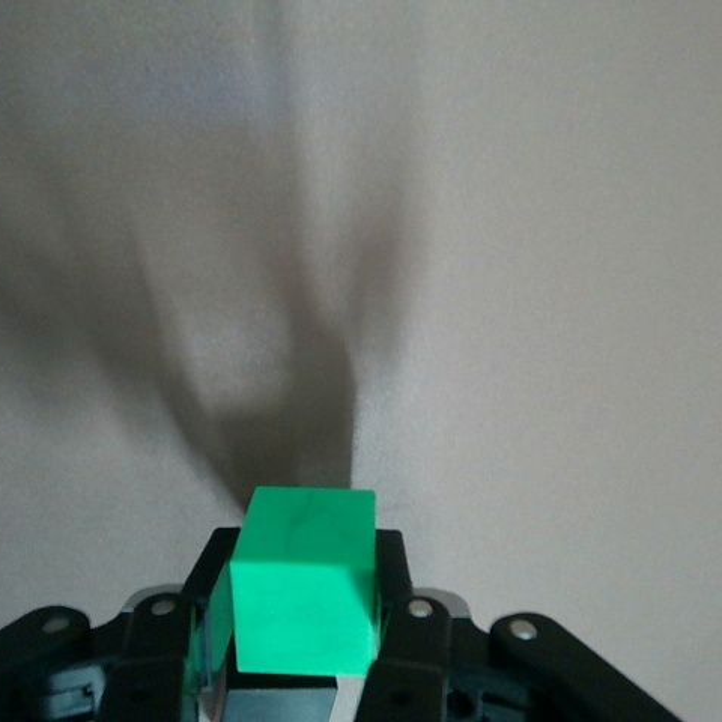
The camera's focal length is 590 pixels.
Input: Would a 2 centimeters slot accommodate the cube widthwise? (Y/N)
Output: N
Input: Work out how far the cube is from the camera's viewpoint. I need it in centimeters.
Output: approx. 13 centimeters
